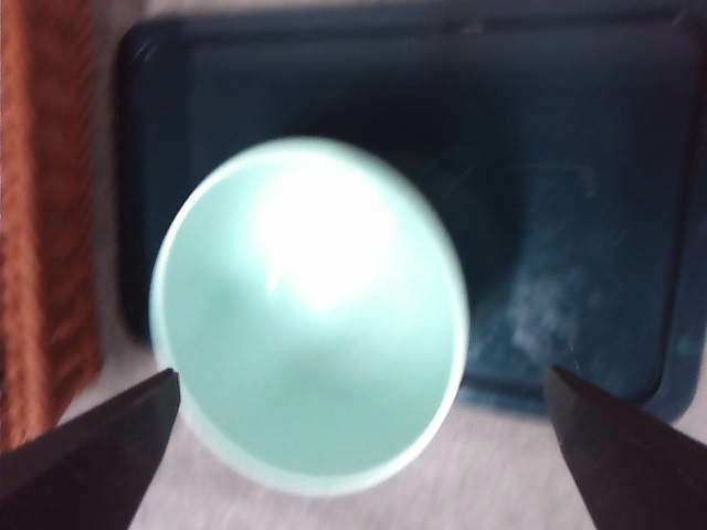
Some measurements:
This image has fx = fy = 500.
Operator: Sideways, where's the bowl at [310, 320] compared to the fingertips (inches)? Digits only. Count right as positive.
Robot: -1.0
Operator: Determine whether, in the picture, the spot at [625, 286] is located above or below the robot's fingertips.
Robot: Above.
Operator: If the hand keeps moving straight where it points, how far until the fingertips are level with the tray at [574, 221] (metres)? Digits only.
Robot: 0.081
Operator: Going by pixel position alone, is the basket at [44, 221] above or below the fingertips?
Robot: Above.
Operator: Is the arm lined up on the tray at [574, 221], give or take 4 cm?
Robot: Nope.
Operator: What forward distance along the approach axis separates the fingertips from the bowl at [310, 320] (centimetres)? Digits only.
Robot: 10.6
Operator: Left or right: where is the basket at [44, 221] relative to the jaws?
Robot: left
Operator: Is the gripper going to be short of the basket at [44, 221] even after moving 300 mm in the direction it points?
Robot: Nope.
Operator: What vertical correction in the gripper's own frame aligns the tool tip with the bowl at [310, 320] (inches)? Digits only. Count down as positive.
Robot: 1.5
